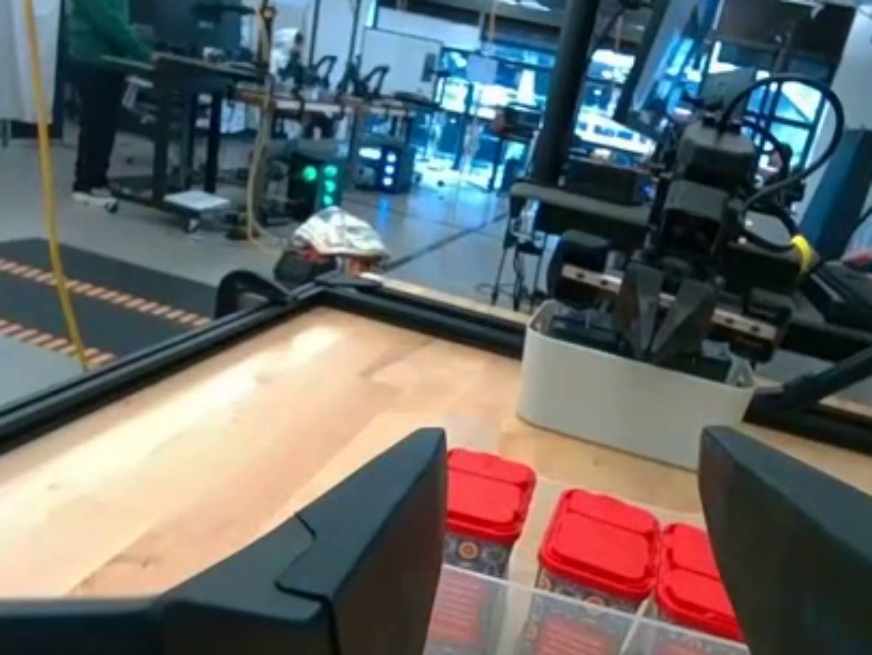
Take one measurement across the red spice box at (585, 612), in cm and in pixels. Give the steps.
Physical span ~ 3.9 cm
Opposite edges: (534, 599), (632, 624)
Span in pixels = sqrt((632 - 534)**2 + (624 - 599)**2) = 101 px
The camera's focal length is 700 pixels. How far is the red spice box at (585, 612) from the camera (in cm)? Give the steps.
Distance from the camera = focal length * physical span / span in pixels = 700 * 3.9 / 101 = 27.0 cm
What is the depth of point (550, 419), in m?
0.594
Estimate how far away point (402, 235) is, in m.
4.261
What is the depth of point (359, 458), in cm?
48.8
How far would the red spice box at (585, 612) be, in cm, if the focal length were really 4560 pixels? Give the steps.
Distance from the camera = focal length * physical span / span in pixels = 4560 * 3.9 / 101 = 176.1 cm
